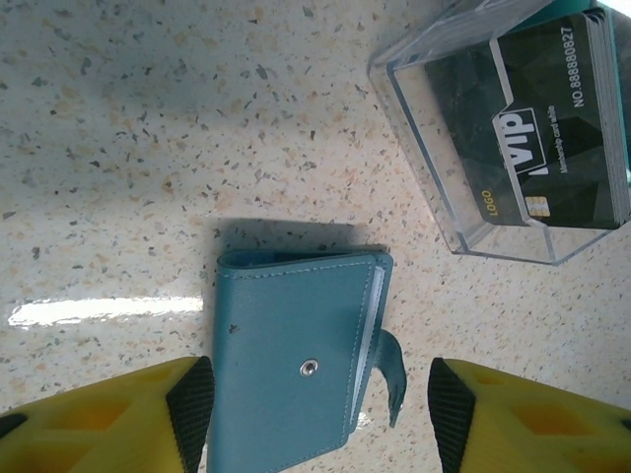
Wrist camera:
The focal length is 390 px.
(1) What distance separates point (38, 158) from the camera? Use millimeters. Reply in plain English.
Solution: Estimated at 117mm.
(2) Identify whichever of point (549, 200) and point (274, 54) lies farther from the camera. Reply in plain English.
Solution: Point (549, 200) lies farther out.
(3) Of point (61, 397) and point (334, 305), which one is farther from the camera? Reply in plain English.
Solution: It would be point (334, 305).
(4) How much distance separates the camera from point (232, 208)? Use millimeters. Reply in plain English.
Solution: About 146mm from the camera.
